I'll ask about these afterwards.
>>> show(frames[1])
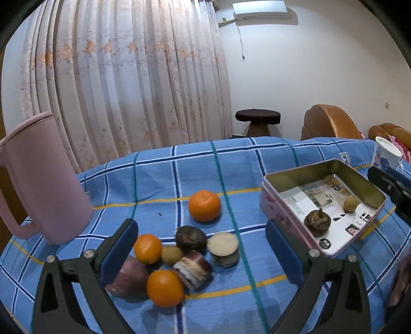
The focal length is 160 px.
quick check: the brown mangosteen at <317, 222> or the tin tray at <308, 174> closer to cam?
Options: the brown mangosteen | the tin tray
the brown mangosteen
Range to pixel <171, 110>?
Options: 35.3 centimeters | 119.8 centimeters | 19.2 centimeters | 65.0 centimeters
119.8 centimeters
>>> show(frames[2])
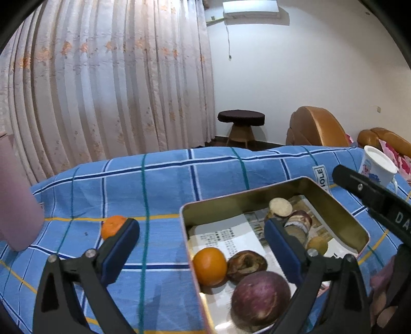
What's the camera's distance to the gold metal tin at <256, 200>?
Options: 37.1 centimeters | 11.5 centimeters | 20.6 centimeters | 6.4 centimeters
20.6 centimeters
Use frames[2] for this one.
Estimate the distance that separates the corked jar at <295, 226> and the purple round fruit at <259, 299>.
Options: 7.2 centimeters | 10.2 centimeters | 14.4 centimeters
10.2 centimeters
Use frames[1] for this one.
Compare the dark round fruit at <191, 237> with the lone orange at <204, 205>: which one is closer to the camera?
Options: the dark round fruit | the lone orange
the dark round fruit
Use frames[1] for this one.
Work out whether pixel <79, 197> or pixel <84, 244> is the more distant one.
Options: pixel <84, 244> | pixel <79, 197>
pixel <79, 197>
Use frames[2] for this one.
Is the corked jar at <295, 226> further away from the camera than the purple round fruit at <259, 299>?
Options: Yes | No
Yes
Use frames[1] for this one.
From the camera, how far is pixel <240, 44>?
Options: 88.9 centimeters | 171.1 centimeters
171.1 centimeters
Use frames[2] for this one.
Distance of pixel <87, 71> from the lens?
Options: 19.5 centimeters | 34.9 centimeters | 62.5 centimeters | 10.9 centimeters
62.5 centimeters
